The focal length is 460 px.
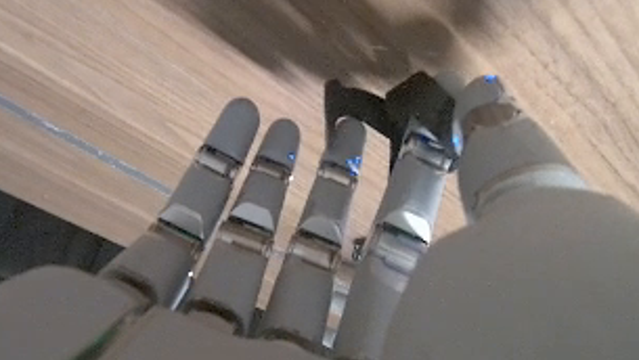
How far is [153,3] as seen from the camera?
18.7cm

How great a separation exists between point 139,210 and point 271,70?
27.2 cm

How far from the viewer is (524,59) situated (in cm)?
15.5

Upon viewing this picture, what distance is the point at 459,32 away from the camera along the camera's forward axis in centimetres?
15.4

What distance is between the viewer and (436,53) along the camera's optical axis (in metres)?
0.16

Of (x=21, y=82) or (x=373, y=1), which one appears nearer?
(x=373, y=1)

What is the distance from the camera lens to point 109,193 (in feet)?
1.34

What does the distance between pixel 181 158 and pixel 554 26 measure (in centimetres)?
22.5

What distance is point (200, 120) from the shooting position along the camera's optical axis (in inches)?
9.88

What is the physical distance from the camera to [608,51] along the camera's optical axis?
0.14 m

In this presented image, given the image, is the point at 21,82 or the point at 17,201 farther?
the point at 17,201

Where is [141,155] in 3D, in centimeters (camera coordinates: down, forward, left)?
(-1.3, 31.6, 11.9)

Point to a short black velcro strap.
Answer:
[390, 101]

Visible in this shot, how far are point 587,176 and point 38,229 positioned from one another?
0.58 meters

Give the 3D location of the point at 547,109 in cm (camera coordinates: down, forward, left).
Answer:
(-2.2, 17.0, -8.2)

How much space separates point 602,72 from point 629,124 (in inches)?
1.06

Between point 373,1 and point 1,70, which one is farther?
point 1,70

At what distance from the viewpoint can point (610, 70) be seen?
0.15m
